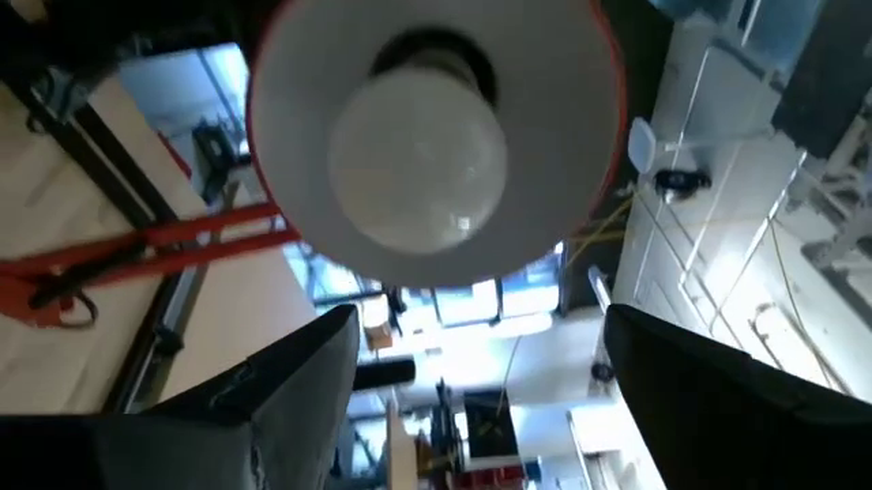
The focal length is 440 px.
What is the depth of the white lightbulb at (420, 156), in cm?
12.3
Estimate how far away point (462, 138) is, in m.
0.12
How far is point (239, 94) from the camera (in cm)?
260.1
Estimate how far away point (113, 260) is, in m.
0.26
